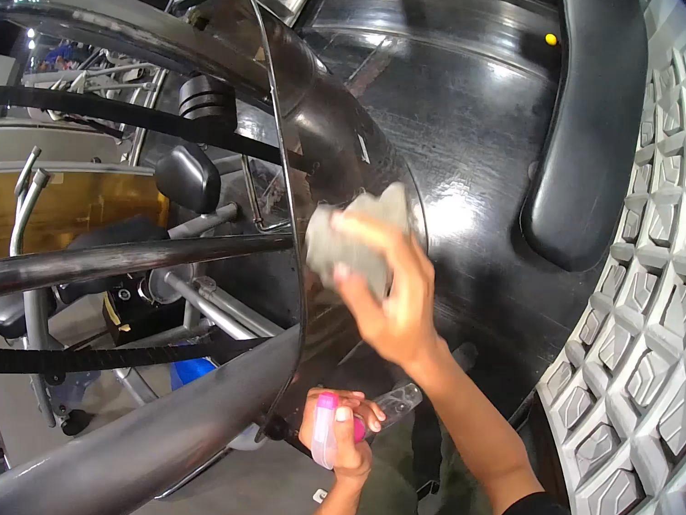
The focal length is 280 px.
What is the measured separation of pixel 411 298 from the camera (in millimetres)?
199

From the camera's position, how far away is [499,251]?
0.879 m

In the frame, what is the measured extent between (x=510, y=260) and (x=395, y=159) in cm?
55.9

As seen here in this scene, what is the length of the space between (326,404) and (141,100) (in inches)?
96.08

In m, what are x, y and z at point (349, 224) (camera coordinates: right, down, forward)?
(0.004, -0.021, 0.179)

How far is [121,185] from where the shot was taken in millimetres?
1523

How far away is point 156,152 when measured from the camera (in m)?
1.594

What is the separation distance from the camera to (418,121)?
3.084 feet

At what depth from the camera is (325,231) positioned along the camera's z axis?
0.571 feet

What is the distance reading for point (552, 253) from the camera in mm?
481

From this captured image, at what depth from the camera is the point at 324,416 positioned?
0.220 m

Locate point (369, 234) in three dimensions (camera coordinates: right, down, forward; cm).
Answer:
(1.7, -1.5, 17.9)

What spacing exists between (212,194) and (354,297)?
88.8cm

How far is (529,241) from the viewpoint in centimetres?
51.8

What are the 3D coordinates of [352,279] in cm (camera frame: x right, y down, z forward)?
(0.7, 1.5, 19.4)
